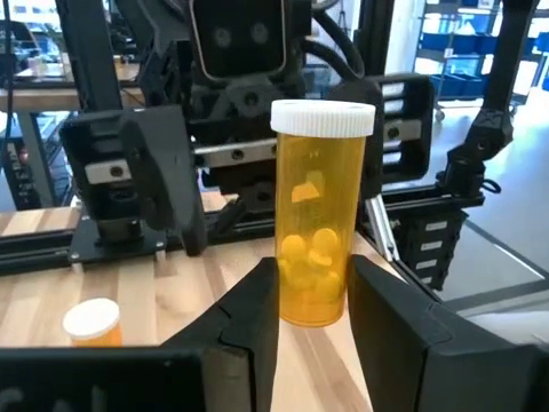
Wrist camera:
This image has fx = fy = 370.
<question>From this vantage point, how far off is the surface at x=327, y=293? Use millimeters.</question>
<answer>Roughly 103 mm from the viewpoint.</answer>
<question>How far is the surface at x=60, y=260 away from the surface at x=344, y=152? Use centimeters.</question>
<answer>About 51.1 cm, straight-line.</answer>
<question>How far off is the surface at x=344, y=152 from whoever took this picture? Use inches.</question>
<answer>Roughly 3.6 in from the viewpoint.</answer>
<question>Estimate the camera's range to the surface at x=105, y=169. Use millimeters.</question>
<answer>The surface at x=105, y=169 sits about 182 mm away.</answer>
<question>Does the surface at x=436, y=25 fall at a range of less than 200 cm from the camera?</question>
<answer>nope</answer>
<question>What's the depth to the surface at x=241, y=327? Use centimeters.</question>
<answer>It's about 6.4 cm away.</answer>
